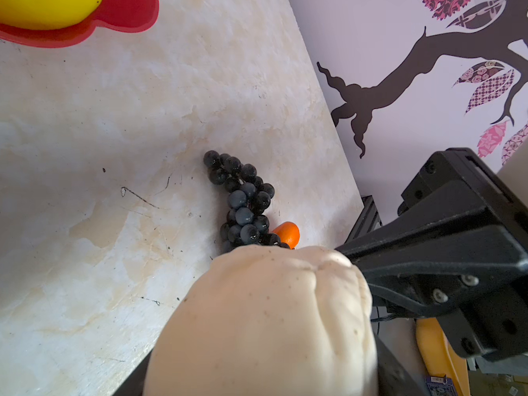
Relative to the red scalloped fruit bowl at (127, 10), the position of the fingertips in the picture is lower.
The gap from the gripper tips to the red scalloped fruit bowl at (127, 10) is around 25.4 centimeters.
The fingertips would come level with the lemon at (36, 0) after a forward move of 11.1 centimeters.
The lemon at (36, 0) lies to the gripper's left.
